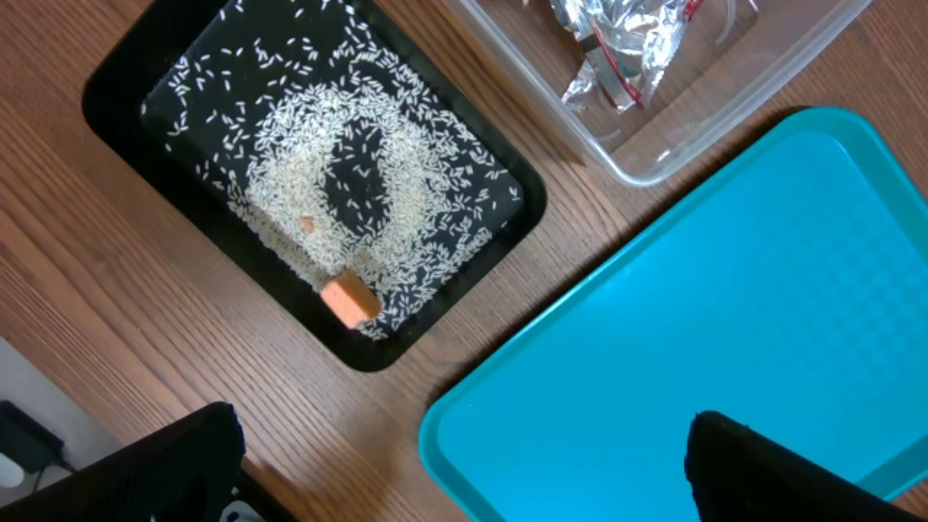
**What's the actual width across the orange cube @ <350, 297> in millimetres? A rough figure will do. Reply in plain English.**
My estimate is 35 mm.

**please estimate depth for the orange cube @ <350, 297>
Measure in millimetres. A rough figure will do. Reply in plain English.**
It's about 322 mm away.

